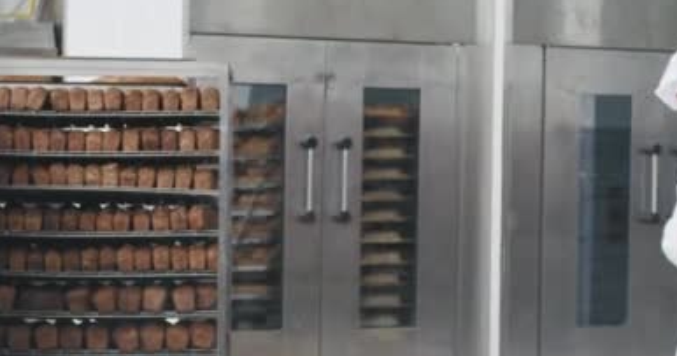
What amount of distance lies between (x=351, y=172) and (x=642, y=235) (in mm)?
1555

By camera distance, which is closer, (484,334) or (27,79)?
(27,79)

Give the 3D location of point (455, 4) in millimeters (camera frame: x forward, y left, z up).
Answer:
(8347, -569, 847)

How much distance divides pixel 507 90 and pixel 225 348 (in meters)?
2.52

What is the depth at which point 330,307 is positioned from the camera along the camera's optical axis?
8106 millimetres

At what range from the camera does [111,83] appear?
644 centimetres

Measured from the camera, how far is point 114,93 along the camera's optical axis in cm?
627

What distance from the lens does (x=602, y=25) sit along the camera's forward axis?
8.43 metres

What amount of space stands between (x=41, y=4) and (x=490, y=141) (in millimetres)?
4013

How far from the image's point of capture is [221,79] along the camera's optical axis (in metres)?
6.31

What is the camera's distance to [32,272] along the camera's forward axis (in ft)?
20.4

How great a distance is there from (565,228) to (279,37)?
1.69m

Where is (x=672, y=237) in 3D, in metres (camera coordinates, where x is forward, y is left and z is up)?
(4.32, -0.85, -0.15)

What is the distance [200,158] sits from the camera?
6.42 m

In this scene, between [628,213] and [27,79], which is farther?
[628,213]

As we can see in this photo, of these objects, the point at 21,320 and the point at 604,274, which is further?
the point at 604,274

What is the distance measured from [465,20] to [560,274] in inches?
52.2

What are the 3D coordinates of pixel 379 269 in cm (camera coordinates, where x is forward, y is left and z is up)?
(825, -20, -44)

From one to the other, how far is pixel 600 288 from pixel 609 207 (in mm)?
405

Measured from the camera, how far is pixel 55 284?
634 centimetres

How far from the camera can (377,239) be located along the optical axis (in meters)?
8.18
